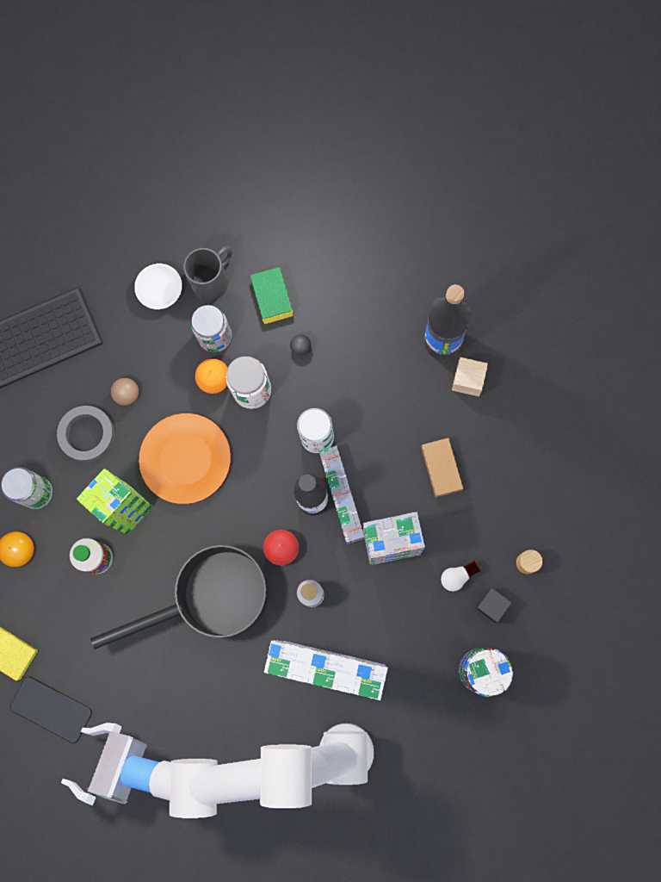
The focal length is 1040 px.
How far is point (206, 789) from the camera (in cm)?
168.0
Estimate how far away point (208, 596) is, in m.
2.030
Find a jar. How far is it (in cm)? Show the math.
Location: (211, 328)
Endpoints: (195, 336), (227, 320)
Size in the image = √((227 − 195)² + (336 − 320)²) = 36 px
Real size ≈ 6.8 cm
Distance = focal length × real size / size in the image = 1040 × 6.8 / 36 = 196.4 cm
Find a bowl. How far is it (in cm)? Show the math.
Location: (158, 286)
Endpoints: (135, 286), (181, 286)
Size in the image = 181 − 135 = 46 px
Real size ≈ 9.3 cm
Distance = focal length × real size / size in the image = 1040 × 9.3 / 46 = 210.3 cm
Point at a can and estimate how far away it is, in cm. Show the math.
Location: (315, 430)
Endpoints: (299, 435), (331, 425)
Size in the image = √((331 − 299)² + (435 − 425)²) = 34 px
Real size ≈ 6.3 cm
Distance = focal length × real size / size in the image = 1040 × 6.3 / 34 = 192.7 cm
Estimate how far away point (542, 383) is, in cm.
209.4
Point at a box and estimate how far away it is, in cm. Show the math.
Location: (393, 538)
Endpoints: (366, 544), (421, 532)
Size in the image = √((421 − 366)² + (544 − 532)²) = 56 px
Real size ≈ 10.1 cm
Distance = focal length × real size / size in the image = 1040 × 10.1 / 56 = 187.6 cm
